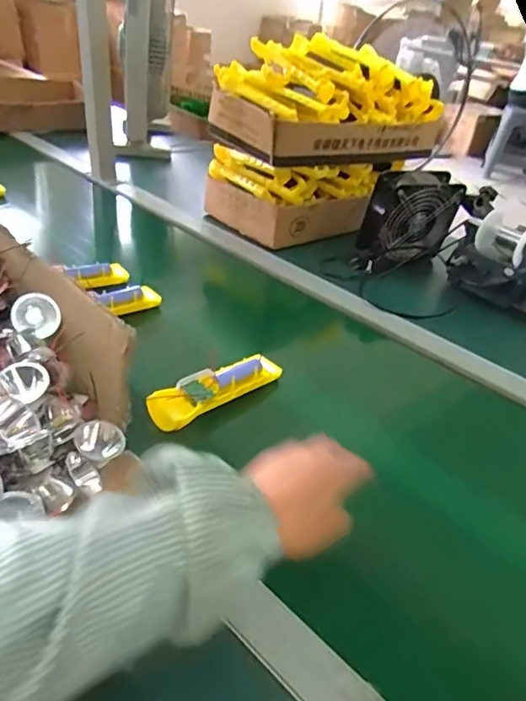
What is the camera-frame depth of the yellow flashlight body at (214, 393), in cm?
59.3
